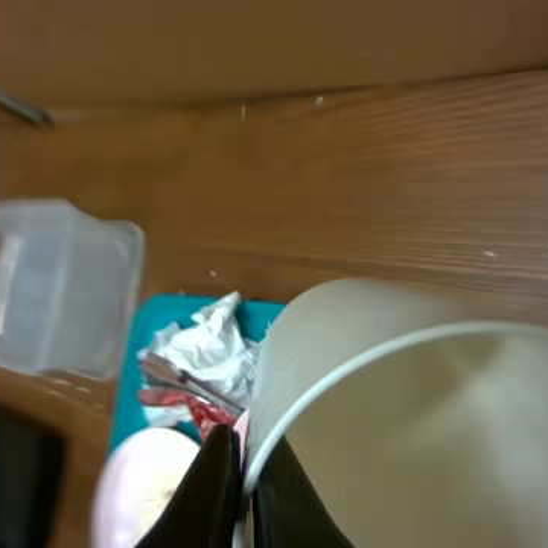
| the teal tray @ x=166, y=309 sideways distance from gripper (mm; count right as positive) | -86 |
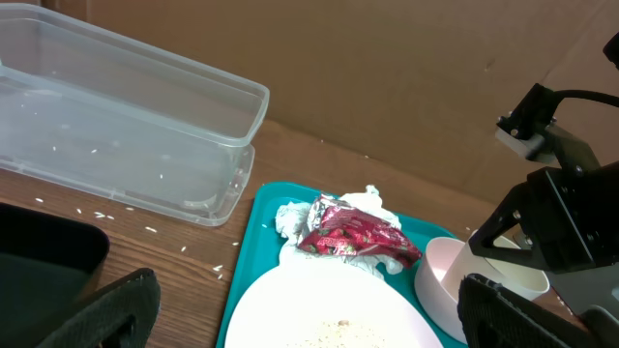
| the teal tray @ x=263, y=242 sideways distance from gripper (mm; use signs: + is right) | -50 |
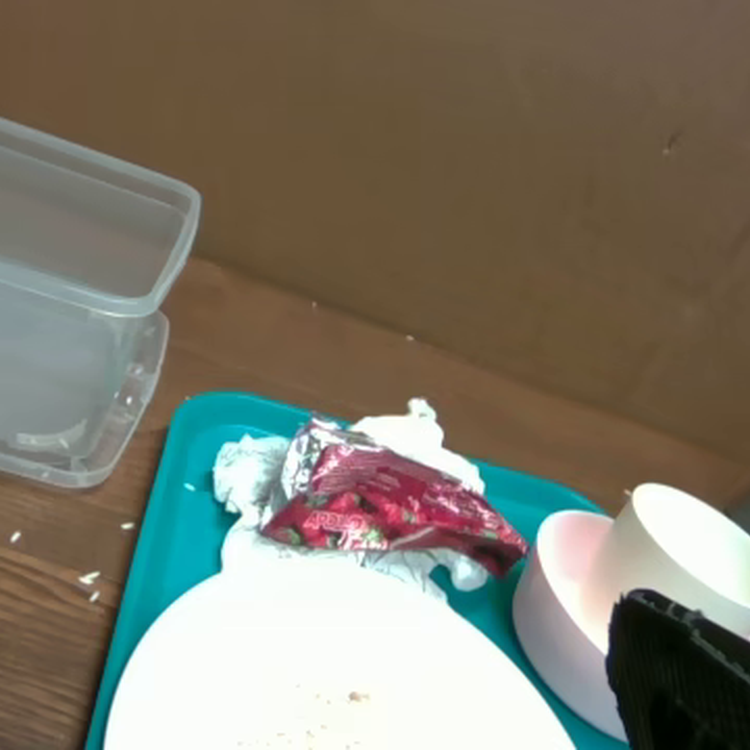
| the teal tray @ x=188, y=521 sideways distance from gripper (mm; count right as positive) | -50 |
